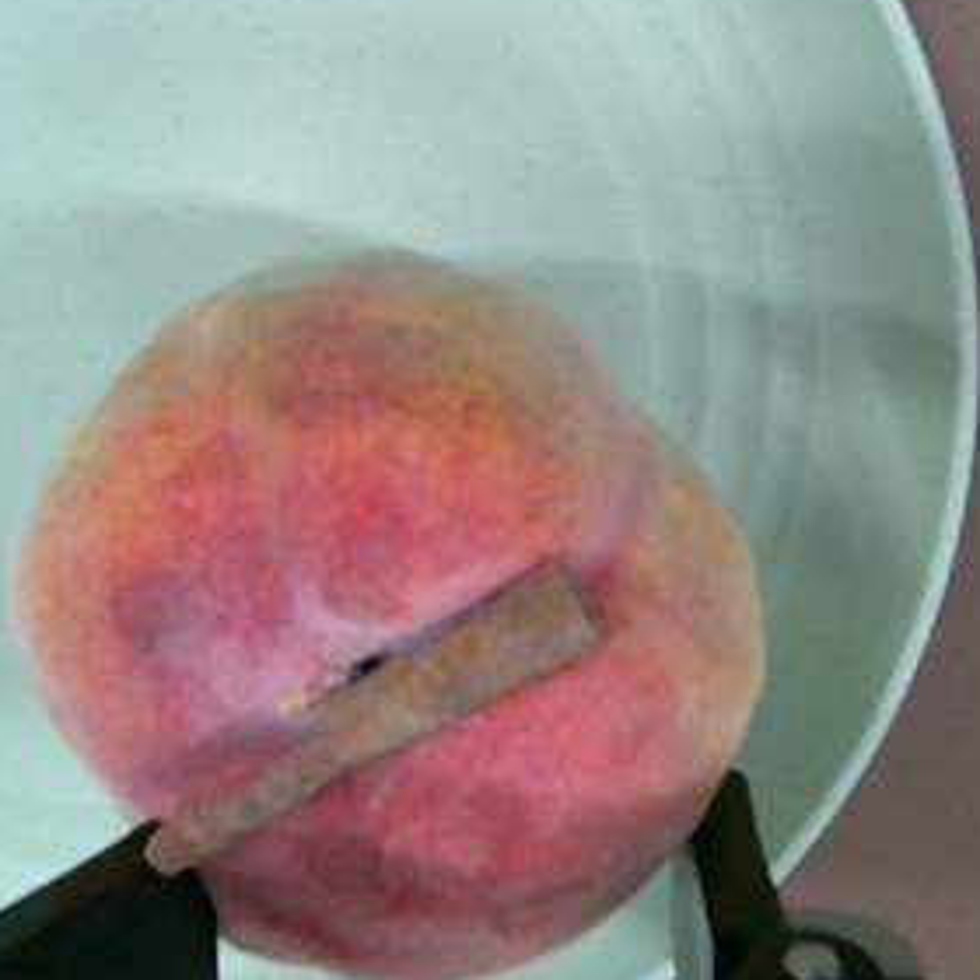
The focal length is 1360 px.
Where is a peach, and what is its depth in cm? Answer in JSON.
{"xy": [351, 442], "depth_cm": 11.8}
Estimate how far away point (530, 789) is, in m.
0.12
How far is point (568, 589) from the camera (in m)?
0.12
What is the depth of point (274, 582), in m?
0.12
